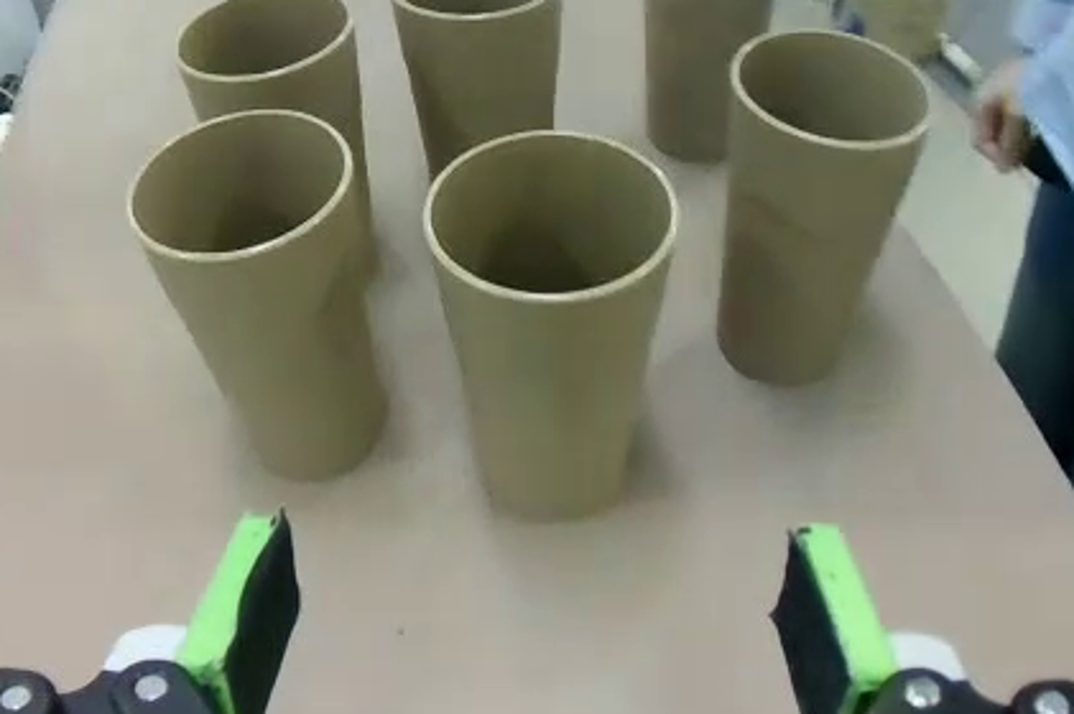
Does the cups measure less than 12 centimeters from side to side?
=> Yes
